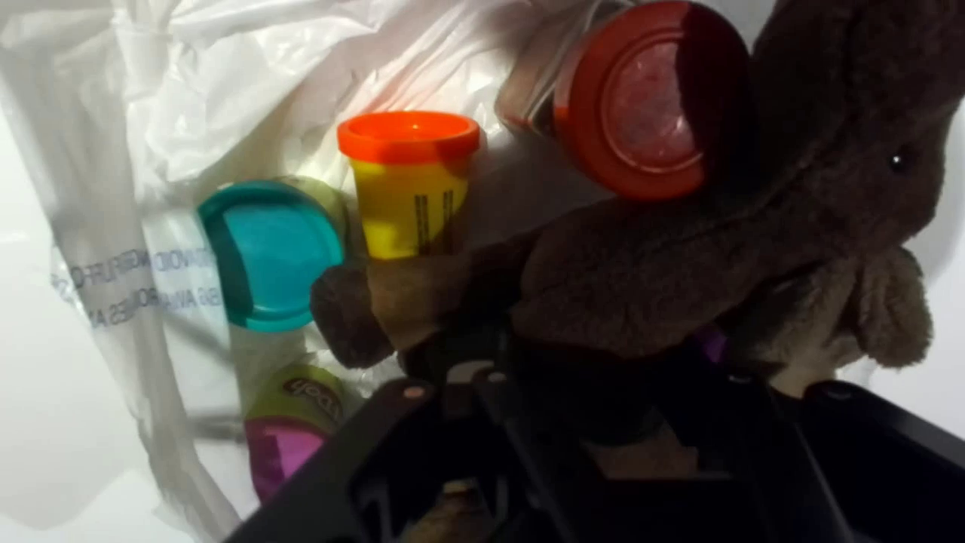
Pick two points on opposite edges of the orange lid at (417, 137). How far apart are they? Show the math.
True size ≈ 4.7 cm
Endpoints: (338, 137), (479, 137)
Size in the image = 479 - 338 = 141 px
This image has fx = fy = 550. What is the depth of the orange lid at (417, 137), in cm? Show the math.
Distance = focal length * true size / size in the image = 550 * 4.7 / 141 = 18.3 cm
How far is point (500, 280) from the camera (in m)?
0.151
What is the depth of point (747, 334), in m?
0.129
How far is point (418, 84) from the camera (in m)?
0.209
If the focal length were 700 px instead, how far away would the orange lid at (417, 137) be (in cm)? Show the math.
Distance = focal length * true size / size in the image = 700 * 4.7 / 141 = 23.3 cm
